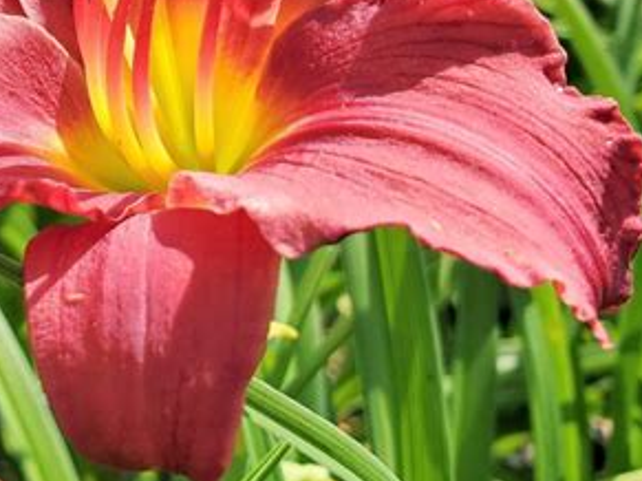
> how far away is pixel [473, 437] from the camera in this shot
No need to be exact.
about 34 cm
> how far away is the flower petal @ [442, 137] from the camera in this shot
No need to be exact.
about 26 cm
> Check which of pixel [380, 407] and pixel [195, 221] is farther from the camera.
pixel [380, 407]
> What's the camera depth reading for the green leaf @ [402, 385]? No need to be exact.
about 30 cm
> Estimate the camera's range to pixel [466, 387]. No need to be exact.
about 34 cm
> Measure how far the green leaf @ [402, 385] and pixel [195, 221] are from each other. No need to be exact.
about 7 cm
